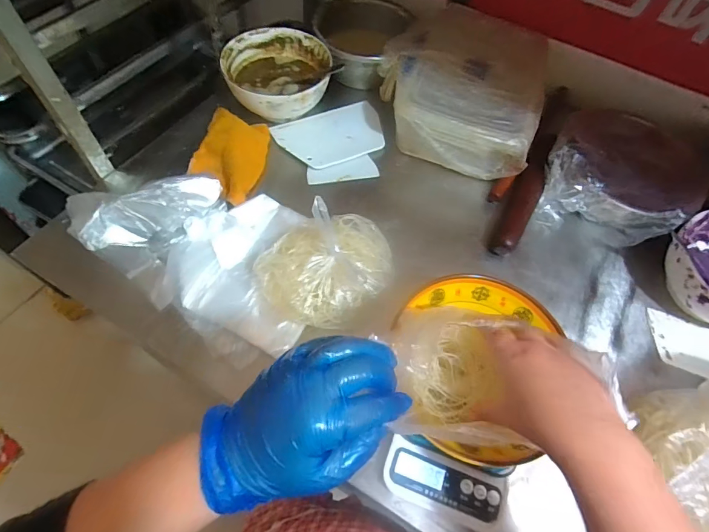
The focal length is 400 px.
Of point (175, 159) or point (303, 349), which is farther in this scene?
point (175, 159)

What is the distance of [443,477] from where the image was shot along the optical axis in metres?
0.434

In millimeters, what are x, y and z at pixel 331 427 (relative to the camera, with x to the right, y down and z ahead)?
(-13, 94, 231)

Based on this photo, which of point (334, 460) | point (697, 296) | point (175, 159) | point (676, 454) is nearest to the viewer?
point (334, 460)

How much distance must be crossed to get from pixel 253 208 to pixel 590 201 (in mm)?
507

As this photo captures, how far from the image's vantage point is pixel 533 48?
709 millimetres

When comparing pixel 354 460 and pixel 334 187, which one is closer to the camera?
pixel 354 460

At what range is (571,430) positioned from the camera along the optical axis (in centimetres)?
27.9

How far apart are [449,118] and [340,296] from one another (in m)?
0.324

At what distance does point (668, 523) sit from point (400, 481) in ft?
0.808

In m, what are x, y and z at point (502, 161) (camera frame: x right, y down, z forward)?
(0.240, -0.170, 0.644)

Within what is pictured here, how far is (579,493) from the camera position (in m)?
0.266

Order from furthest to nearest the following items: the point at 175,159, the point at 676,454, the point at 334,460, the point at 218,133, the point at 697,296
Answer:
the point at 175,159
the point at 218,133
the point at 697,296
the point at 676,454
the point at 334,460

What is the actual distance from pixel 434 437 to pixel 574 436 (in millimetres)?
124

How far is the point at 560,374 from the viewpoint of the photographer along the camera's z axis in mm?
306

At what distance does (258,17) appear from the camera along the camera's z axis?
103.6cm

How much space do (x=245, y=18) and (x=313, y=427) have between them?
3.659 feet

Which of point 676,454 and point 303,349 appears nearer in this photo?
point 303,349

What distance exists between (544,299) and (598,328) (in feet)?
0.275

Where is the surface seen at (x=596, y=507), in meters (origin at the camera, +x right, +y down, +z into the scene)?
(0.157, 0.156, 0.257)

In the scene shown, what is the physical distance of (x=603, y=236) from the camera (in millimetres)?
647

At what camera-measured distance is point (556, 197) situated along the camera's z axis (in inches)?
24.56

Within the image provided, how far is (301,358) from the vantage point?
258 millimetres
